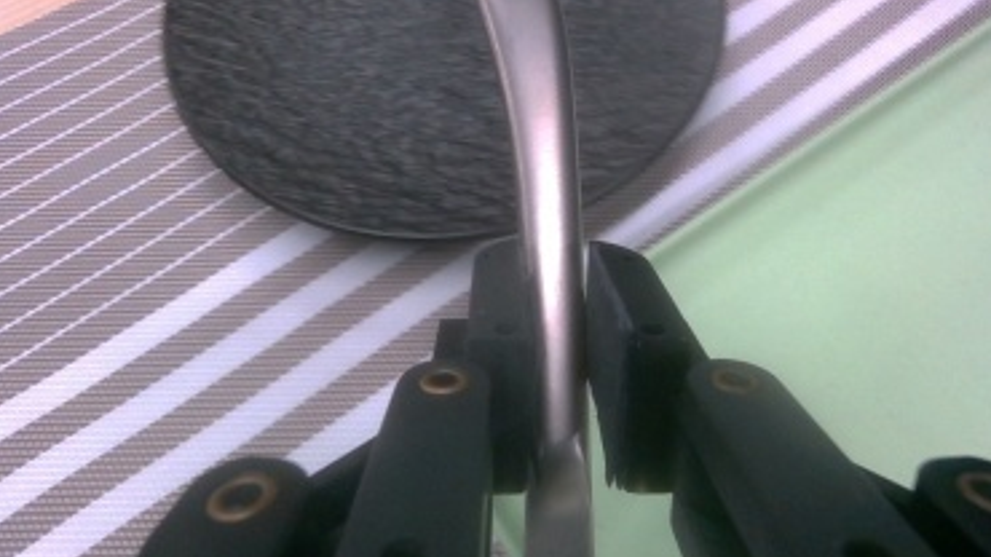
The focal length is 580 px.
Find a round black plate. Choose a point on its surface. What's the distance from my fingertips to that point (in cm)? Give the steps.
Where the fingertips would meet: at (550, 293), depth ≈ 11.4 cm
Round black plate: at (336, 87), depth ≈ 20.9 cm
Ahead = object depth - fingertip depth = 20.9 - 11.4 = 9.5 cm
Right of the fingertips ≈ -6.9 cm
Down from the fingertips ≈ -6.8 cm
Total distance = √(ahead² + right² + down²) = √(9.5² + (-6.9)² + (-6.8)²) = 13.6 cm
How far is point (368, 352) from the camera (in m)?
0.189
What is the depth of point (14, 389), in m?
0.185
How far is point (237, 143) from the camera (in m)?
0.194
